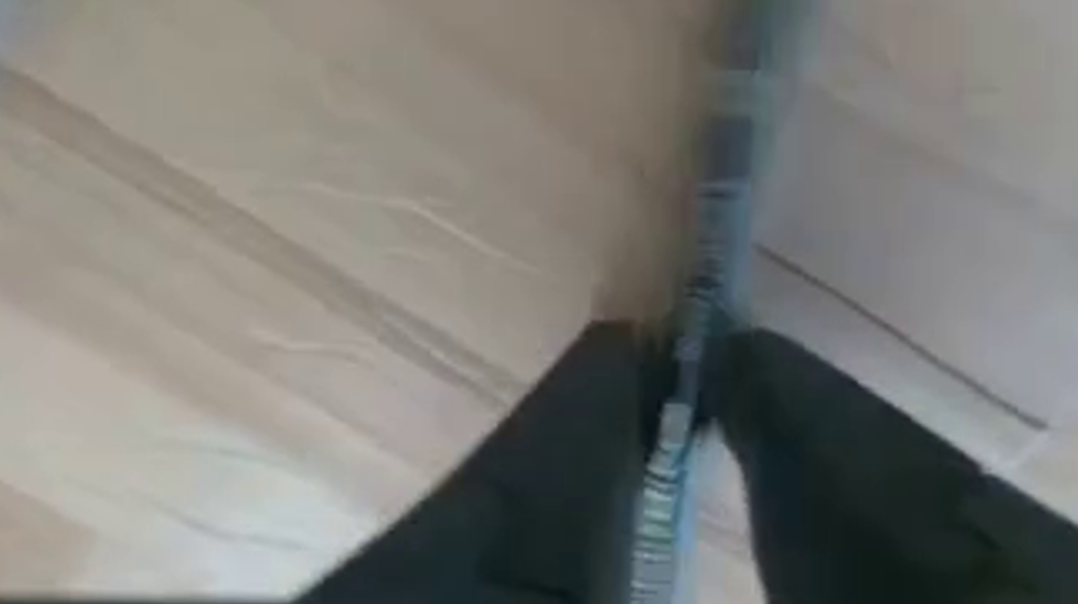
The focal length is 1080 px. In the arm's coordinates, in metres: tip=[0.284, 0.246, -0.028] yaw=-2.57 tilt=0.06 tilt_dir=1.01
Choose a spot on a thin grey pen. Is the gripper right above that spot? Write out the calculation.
Thin grey pen: pixel (689, 342)
Spot straight below the gripper: (694, 372)
Gap right in the picture: about -0.001 m
Gap up in the picture: about 0.011 m
Picture right, in the arm's axes = (cos(yaw), sin(yaw)) = (cos(-2.57), sin(-2.57)) = (-0.841, -0.541)
Picture up, in the arm's axes = (-sin(yaw), cos(yaw)) = (0.541, -0.841)
Move = gap right * picture right + gap up * picture up = -0.001 * (-0.841, -0.541) + 0.011 * (0.541, -0.841) = (0.007, -0.009) m
Goal = tip + move = (0.284, 0.246) + (0.007, -0.009) = (0.291, 0.237) m
Length of the move = sqrt(0.007^2 + (-0.009)^2) = 0.011 m
Lined up (within 0.02 m)? 0.011 < 0.02, so yes
